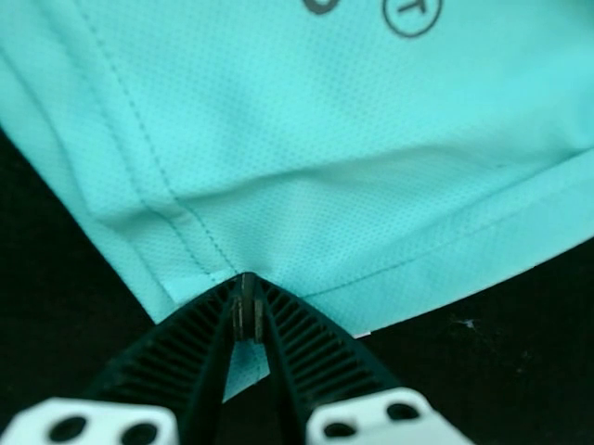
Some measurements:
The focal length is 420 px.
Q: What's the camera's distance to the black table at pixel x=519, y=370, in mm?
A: The depth is 158 mm.
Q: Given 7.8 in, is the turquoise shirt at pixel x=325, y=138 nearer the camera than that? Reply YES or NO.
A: YES
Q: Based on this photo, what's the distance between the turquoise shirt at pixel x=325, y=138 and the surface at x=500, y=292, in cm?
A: I'd say 8.9 cm.
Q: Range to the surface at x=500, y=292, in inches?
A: That's 5.9 in.
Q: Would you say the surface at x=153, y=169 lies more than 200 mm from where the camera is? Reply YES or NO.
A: NO
